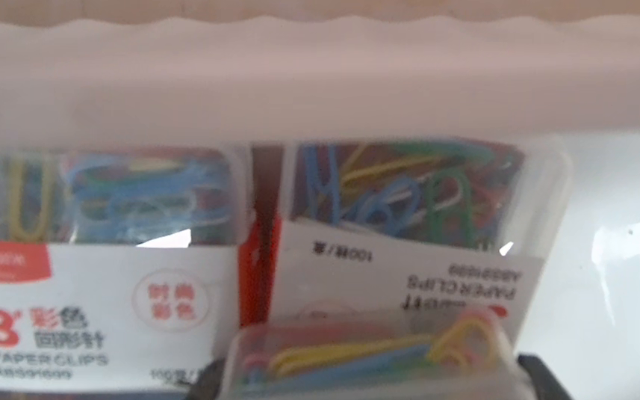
Q: What is the direct line distance between the point at (x=140, y=209) and the point at (x=190, y=311)? Give it in cm. No need to be exact.
A: Roughly 2 centimetres.
Q: Based on this photo, what's the distance between the point at (x=288, y=349) and the point at (x=636, y=388)? Give it in cm. No need to be exact.
A: Roughly 12 centimetres.
Q: Along the viewing direction, how far away is the point at (x=122, y=244)? Give it in cm. No need to be exact.
A: Roughly 9 centimetres.
Q: Give me the range from the camera to the point at (x=636, y=388). Give it in cm. No need to be exact.
A: Roughly 15 centimetres.
Q: What is the distance between the camera and the point at (x=291, y=356)? Give it in cm. No need to be exact.
A: Roughly 9 centimetres.
Q: Give the depth of the point at (x=288, y=349) relative to the camera. Give it in cm. No need to be exact.
A: Roughly 9 centimetres.
Q: Let me know the depth of the point at (x=608, y=185). Give it in cm. No need to be exact.
A: Roughly 11 centimetres.
Q: Please compute the straight-line distance between the point at (x=122, y=244) and the point at (x=291, y=356). Give it in cm. No need to be exact.
A: Roughly 3 centimetres.
